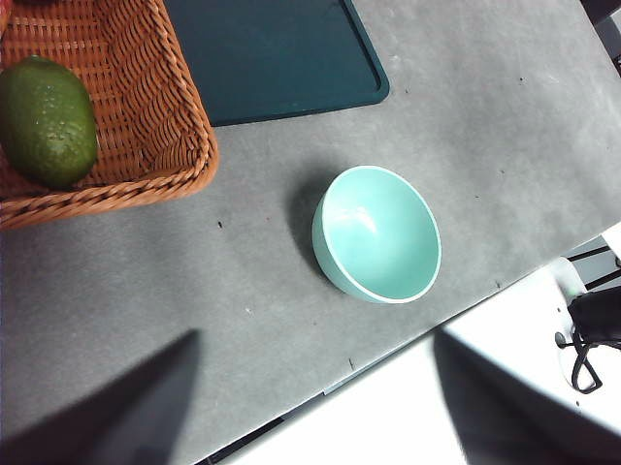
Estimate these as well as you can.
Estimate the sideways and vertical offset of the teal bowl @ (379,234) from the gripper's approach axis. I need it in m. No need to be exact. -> To line the gripper up with the teal bowl @ (379,234) in its own frame, it should move 0.06 meters to the right and 0.08 meters down.
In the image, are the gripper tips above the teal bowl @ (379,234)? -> No.
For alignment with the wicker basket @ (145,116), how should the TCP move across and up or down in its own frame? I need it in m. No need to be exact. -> The gripper should go 0.13 meters to the left and 0.04 meters up.
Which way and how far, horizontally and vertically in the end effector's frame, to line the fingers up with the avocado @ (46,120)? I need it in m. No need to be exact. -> To line the gripper up with the avocado @ (46,120) in its own frame, it should move 0.16 meters to the left and 0.04 meters up.
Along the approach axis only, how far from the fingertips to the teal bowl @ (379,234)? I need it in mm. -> 291 millimeters in the pointing direction.
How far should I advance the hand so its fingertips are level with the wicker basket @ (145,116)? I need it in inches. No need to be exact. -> Roughly 9 inches.
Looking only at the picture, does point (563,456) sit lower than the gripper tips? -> Yes.
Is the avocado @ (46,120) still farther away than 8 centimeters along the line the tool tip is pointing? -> Yes.
